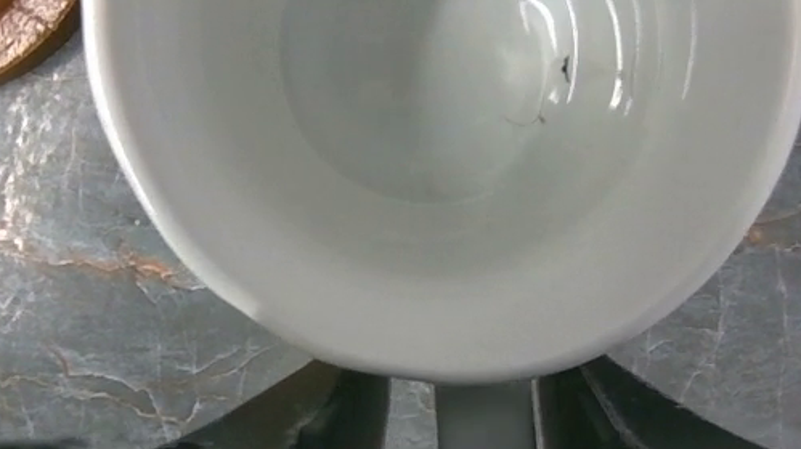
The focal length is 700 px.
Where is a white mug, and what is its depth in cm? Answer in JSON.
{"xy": [451, 60], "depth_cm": 12.8}
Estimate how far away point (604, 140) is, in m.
0.118
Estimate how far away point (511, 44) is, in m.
0.126
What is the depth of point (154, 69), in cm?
8.7
